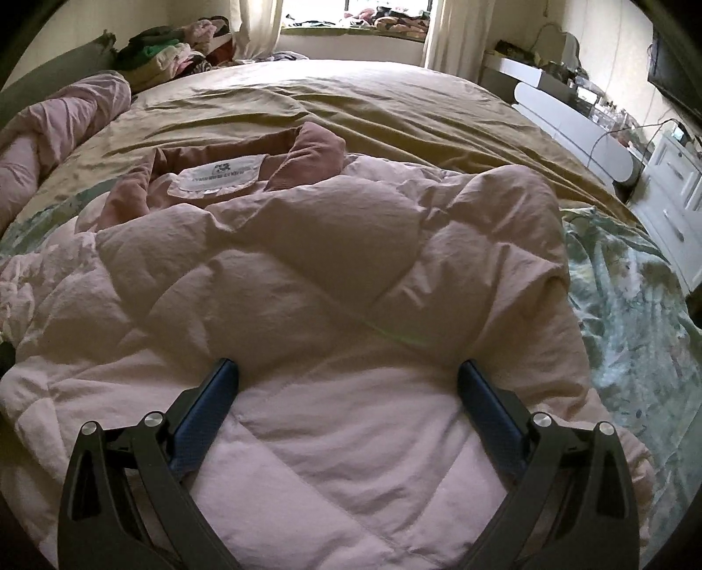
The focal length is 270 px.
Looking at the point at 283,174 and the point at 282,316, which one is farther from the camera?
the point at 283,174

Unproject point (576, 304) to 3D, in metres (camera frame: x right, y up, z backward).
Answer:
(0.178, -0.013, -0.153)

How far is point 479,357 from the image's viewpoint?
0.336 ft

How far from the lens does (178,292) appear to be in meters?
0.104

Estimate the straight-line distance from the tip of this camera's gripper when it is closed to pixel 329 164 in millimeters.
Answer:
137

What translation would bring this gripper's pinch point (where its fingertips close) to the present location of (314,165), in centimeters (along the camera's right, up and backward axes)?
(-2.6, 12.4, -4.7)

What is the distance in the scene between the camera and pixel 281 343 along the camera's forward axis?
104 mm

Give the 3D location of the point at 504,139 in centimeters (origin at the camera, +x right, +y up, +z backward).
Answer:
(27.1, 26.0, -35.8)

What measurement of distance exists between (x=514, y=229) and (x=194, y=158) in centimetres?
28.8

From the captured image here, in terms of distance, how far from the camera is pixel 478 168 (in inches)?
10.03

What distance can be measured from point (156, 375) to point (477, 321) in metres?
0.143

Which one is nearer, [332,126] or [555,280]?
[555,280]

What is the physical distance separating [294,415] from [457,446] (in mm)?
65

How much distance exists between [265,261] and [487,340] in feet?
0.336

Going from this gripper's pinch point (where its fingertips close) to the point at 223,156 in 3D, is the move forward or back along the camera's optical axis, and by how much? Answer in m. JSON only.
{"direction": "forward", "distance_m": 0.097}

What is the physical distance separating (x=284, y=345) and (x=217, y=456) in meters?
0.053

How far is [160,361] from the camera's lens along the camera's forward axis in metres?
0.097

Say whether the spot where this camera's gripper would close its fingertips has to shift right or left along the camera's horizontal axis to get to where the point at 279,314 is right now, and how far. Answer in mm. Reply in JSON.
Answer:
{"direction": "left", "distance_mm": 29}

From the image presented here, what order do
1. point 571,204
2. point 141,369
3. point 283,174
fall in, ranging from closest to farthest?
point 141,369 → point 283,174 → point 571,204

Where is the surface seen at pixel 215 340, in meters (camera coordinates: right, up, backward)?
(-0.056, -0.022, -0.102)

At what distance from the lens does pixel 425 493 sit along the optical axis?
72mm

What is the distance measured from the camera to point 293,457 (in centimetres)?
8.2

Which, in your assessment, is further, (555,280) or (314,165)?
(314,165)

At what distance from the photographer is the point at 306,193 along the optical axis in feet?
0.396

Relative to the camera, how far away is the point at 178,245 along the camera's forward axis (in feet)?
0.364

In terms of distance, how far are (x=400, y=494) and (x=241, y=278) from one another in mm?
107

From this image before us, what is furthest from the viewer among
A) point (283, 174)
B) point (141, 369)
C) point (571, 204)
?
point (571, 204)
